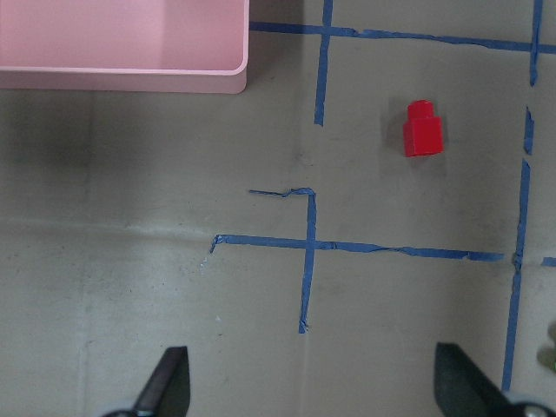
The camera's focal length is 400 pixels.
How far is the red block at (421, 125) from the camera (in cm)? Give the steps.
Real span ≈ 5.9 cm
Edge pixels: (419, 100), (424, 154)
Apparent span = sqrt((424 - 419)^2 + (154 - 100)^2) = 54 px
Depth = focal length * real span / apparent span = 400 * 5.9 / 54 = 43.7 cm
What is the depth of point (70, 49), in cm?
44.4
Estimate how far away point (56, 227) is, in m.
0.454
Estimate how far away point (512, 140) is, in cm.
45.5
